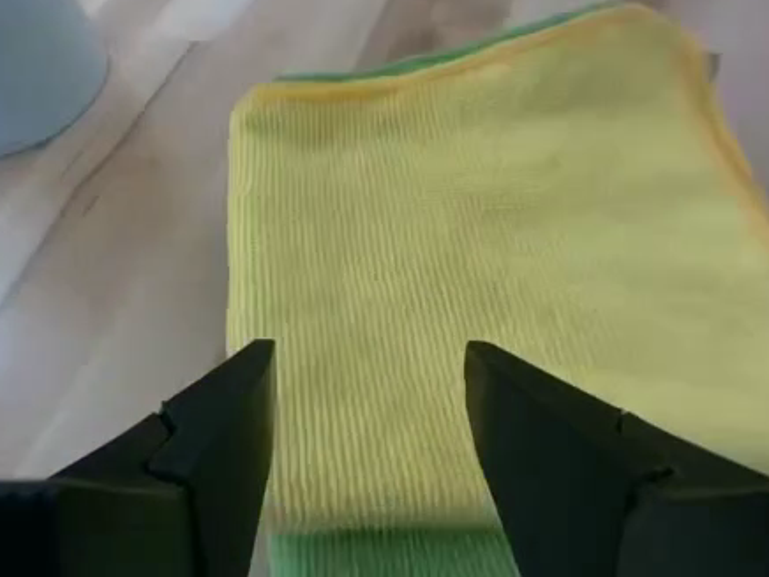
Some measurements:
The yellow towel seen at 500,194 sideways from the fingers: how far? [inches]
right 1.8 in

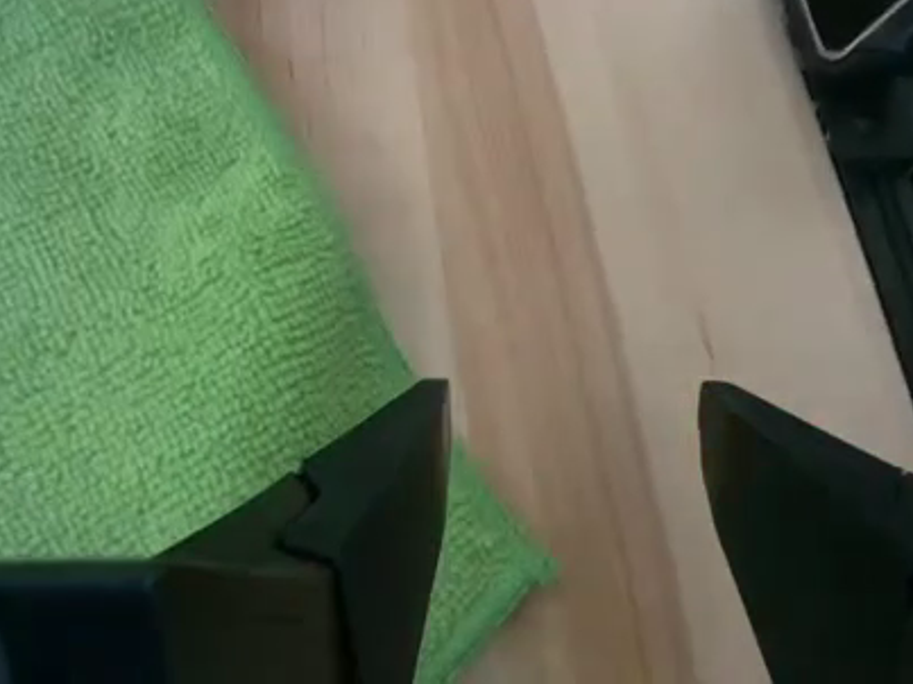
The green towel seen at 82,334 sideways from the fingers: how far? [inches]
left 3.3 in

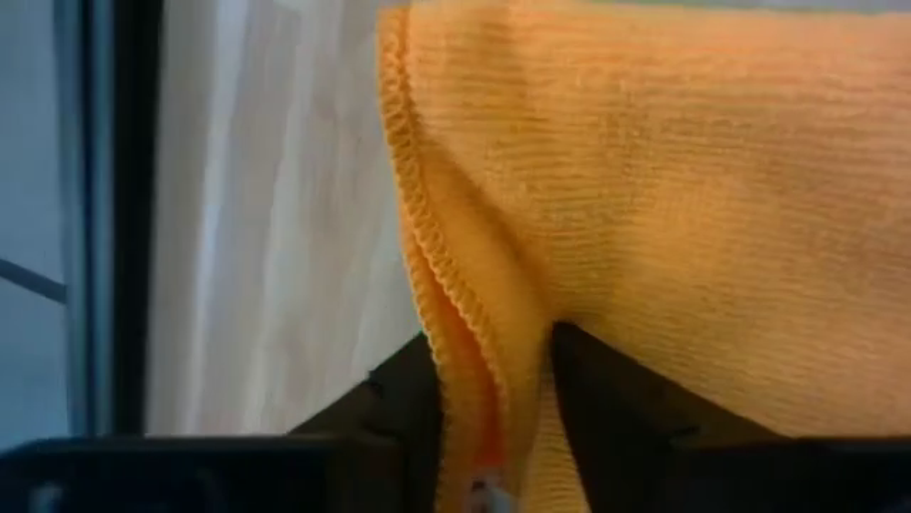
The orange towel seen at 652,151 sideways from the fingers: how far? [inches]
right 1.1 in

